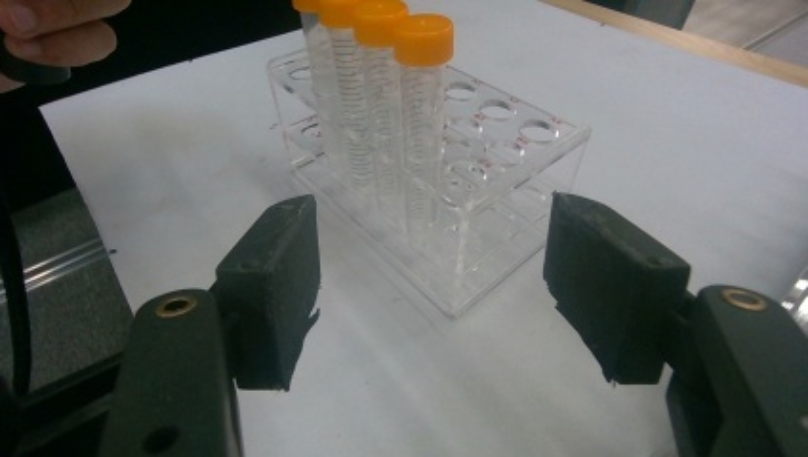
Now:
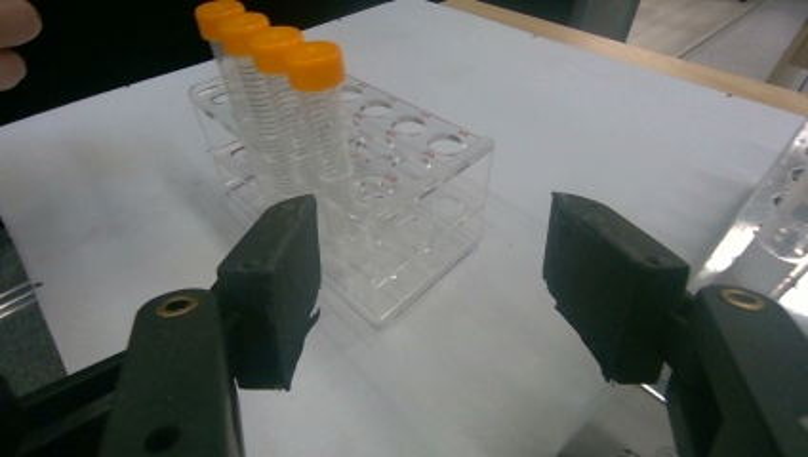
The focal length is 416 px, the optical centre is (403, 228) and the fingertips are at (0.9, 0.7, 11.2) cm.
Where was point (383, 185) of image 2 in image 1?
[474, 170]
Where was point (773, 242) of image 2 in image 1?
out of view
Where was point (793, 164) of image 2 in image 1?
out of view
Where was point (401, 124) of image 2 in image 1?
[487, 108]
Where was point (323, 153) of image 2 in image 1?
[412, 133]
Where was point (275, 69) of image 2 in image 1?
[377, 42]
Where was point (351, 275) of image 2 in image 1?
[426, 263]
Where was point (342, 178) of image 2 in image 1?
[432, 160]
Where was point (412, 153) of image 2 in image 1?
[503, 138]
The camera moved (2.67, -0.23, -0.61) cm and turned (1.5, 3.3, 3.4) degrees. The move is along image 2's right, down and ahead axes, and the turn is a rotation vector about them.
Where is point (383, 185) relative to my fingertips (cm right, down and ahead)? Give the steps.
In image 1: (474, 170)
Lens distortion: small
Without the rotation = (474, 170) rotated by (-1.5, -3.3, -3.4) degrees = (446, 178)
Disparity in x = 446 - 383 = 63 px
Pixels from centre = 446 - 403 = 43 px
Depth = (focal length * move right - pixels from centre * move ahead) / disparity = (416 * 2.67 - 43 * (-0.61)) / 63 = (1110.72 - (-26.23)) / 63 = 1136.95 / 63 = 18.0 cm
Right of the camera = (x - centre x) * depth / focal length = (383 - 403) * 18.0 / 416 = -0.9 cm
Down from the camera = (y - centre y) * depth / focal length = (185 - 228) * 18.0 / 416 = -1.9 cm
Offset = (right, down, depth) - fingertips = (-0.9, -1.9, 18.0) - (0.9, 0.7, 11.2) = (-1.8, -2.6, 6.8) cm
Between the fingers? no
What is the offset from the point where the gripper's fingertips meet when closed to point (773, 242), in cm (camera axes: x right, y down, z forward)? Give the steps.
In image 1: out of view, so can't triangulate
Depth: about 14.4 cm
Right of the camera = (x - centre x) * depth / focal length = (773 - 403) * 14.4 / 416 = 12.8 cm
Down from the camera = (y - centre y) * depth / focal length = (242 - 228) * 14.4 / 416 = 0.5 cm
Offset = (right, down, depth) - fingertips = (12.8, 0.5, 14.4) - (0.9, 0.7, 11.2) = (11.9, -0.2, 3.2) cm
Between the fingers? no
